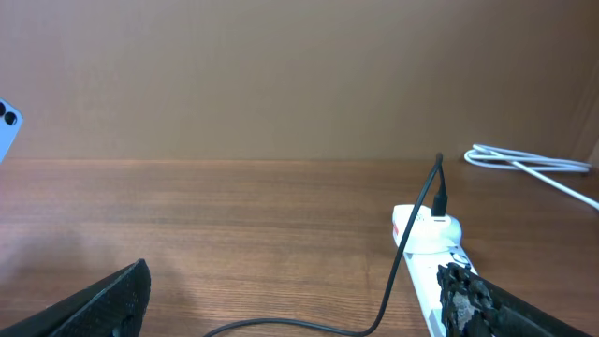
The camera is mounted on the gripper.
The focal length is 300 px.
- camera depth of the phone near (13, 120): 29.1 cm
- the phone near (13, 120) left or right of hand: left
